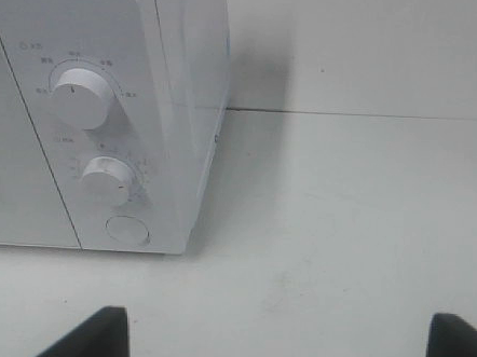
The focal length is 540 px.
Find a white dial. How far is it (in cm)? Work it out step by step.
Location: (82, 95)
Edges: (69, 125), (95, 72)
Size in the image = √((95 - 69)² + (125 - 72)²) = 59 px
Real size ≈ 4.0 cm
Depth = focal length × real size / size in the image = 540 × 4.0 / 59 = 36.6 cm
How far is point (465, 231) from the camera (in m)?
0.51
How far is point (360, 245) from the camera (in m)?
0.49
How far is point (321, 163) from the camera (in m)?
0.57
